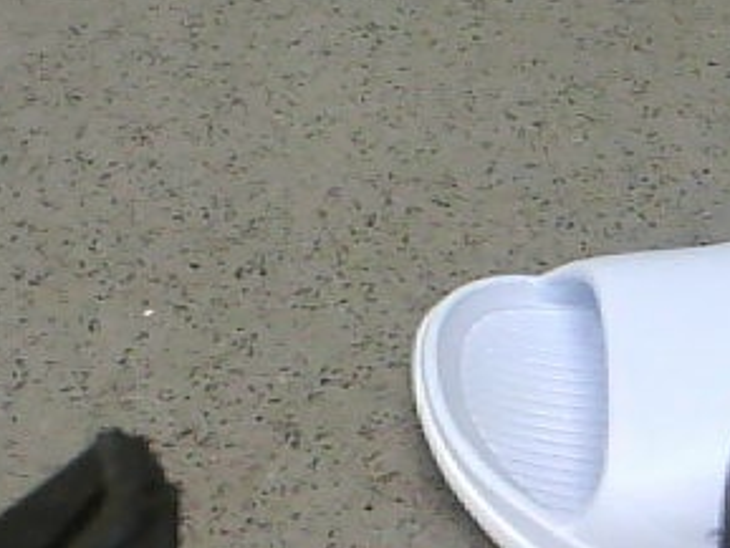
[INFO] farther target (the spot at column 716, row 309, the spot at column 521, row 107): the spot at column 521, row 107
[INFO] farther target (the spot at column 668, row 518, the spot at column 562, row 248): the spot at column 562, row 248
[INFO] range the spot at column 562, row 248 to the spot at column 597, row 107: 7.0 centimeters
[INFO] the spot at column 66, row 107 z distance from camera: 43.7 centimeters
[INFO] distance camera to the spot at column 652, row 66: 44.0 centimeters
[INFO] direct distance the spot at column 521, row 107–the spot at column 716, row 309: 14.8 centimeters
[INFO] depth of the spot at column 597, row 107: 42.6 centimeters
